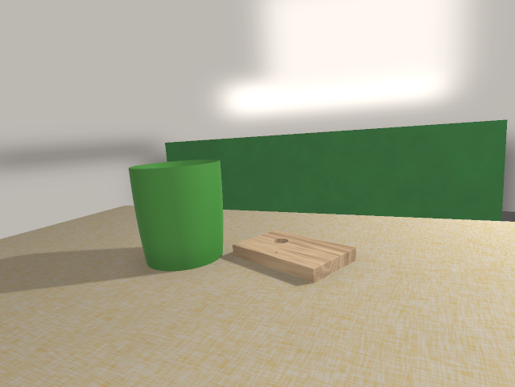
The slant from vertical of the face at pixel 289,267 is 0 degrees.
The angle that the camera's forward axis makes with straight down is 80 degrees.
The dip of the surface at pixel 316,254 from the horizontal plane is 0 degrees.
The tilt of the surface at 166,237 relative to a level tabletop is 86 degrees.
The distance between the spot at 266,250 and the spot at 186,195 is 14.1 cm.
